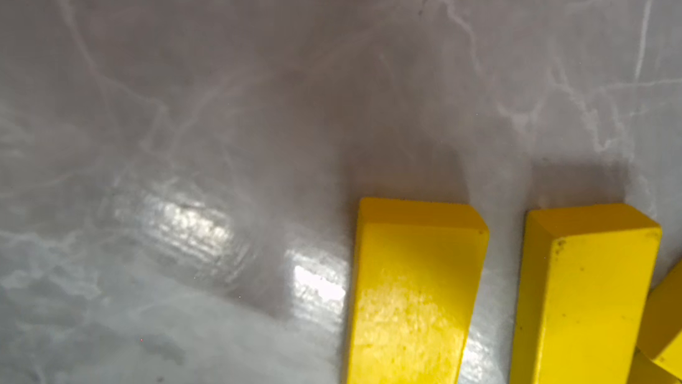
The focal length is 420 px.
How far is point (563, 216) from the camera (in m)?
0.108
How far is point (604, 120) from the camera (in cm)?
10.6
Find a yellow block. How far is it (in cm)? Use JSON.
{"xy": [419, 243], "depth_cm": 9.4}
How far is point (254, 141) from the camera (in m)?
0.095
